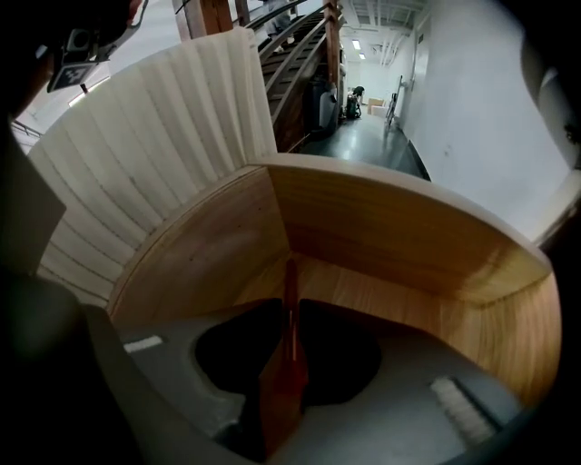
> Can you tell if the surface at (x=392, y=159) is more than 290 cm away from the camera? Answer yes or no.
no
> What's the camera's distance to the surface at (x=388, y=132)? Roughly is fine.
200 cm.
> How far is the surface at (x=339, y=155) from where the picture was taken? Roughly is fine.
144 cm from the camera.
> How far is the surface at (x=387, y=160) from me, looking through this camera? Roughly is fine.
Roughly 135 cm from the viewpoint.
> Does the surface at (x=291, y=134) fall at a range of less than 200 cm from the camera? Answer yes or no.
yes
